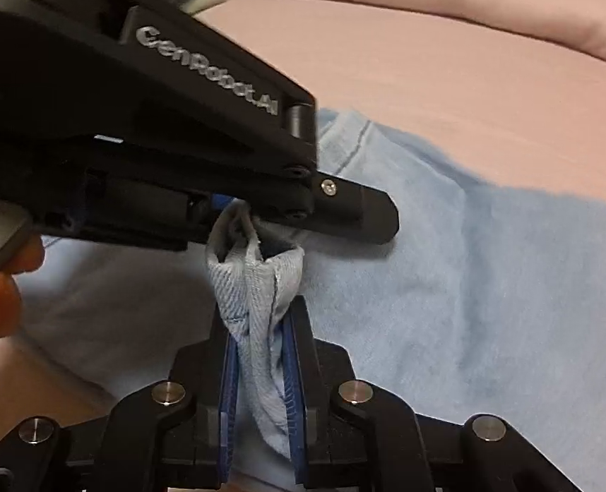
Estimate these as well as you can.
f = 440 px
What's the z-distance of the spot at pixel (195,395) from the camera?
Roughly 0.083 m.
Which object lies further away from the lens, the pink bed at pixel (582,109) or the spot at pixel (302,325)?
That would be the pink bed at pixel (582,109).
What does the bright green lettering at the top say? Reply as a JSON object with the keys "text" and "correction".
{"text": "GenRobot.AI", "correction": "The lettering is light grey, not bright green."}
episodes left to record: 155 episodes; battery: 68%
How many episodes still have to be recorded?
155 episodes
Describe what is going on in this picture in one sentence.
A black gripper with blue-lined jaws holds a bunched piece of light blue fabric, with another black gripper arm close above it and a pink surface behind.
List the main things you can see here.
black grippers, light blue fabric, pink surface, fingertips
